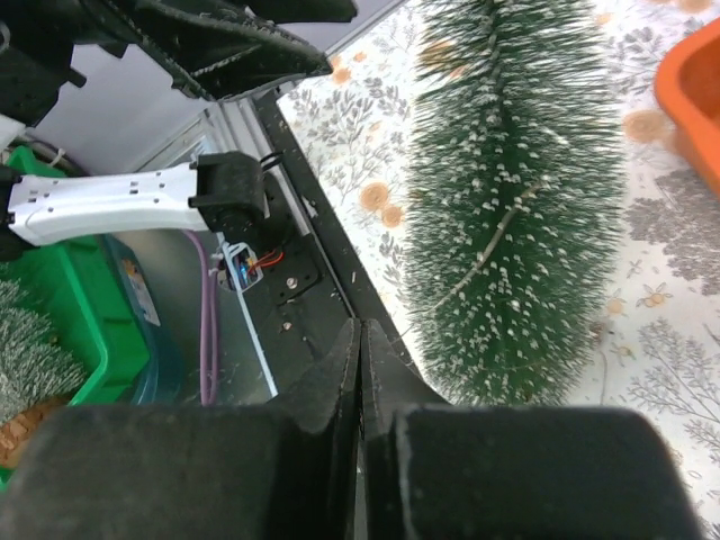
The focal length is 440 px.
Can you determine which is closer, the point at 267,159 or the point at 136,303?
the point at 136,303

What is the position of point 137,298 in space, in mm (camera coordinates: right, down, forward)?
(-288, 30, 556)

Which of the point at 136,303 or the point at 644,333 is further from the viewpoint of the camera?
the point at 136,303

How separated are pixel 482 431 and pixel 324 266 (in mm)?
528

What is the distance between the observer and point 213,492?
33mm

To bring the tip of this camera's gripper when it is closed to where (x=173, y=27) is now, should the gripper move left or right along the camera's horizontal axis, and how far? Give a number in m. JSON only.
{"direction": "left", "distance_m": 0.094}

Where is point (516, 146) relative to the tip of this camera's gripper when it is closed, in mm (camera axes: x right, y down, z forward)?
(61, -69, 20)

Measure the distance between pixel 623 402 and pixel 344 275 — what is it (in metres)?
0.322

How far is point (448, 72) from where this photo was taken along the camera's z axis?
164 millimetres

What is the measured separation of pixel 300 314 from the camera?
0.545 metres

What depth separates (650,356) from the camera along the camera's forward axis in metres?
0.393

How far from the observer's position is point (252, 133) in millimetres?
687

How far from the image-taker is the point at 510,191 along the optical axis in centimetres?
17.7

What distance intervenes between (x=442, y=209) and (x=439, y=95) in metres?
0.048

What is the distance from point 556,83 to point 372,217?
1.301 feet

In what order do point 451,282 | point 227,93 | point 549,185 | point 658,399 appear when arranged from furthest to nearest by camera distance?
point 658,399 → point 227,93 → point 451,282 → point 549,185

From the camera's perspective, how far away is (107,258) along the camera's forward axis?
572 millimetres

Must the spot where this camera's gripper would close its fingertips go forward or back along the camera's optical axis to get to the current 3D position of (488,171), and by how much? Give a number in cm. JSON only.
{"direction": "forward", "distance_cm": 2.5}

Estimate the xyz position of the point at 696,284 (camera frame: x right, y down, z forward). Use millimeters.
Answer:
(302, 8, 396)

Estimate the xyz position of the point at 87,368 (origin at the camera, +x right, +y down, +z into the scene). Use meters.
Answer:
(-0.337, 0.114, 0.530)

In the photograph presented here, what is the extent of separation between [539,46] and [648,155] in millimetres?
373

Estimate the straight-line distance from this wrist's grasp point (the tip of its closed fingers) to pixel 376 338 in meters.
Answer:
0.029

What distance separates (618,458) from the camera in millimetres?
31

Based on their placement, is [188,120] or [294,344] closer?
[294,344]

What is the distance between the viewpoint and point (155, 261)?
0.678m

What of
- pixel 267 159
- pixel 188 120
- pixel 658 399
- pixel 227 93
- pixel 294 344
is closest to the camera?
pixel 227 93

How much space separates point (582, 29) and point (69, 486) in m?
0.189
